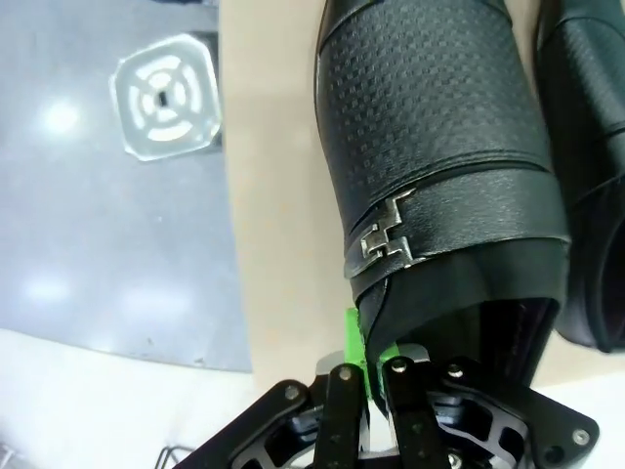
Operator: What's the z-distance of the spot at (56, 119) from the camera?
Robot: That's 1.038 meters.
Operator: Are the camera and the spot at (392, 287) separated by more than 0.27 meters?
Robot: No
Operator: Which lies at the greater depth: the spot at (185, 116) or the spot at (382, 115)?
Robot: The spot at (185, 116) is further away.
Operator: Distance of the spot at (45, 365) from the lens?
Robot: Looks like 1.597 meters.
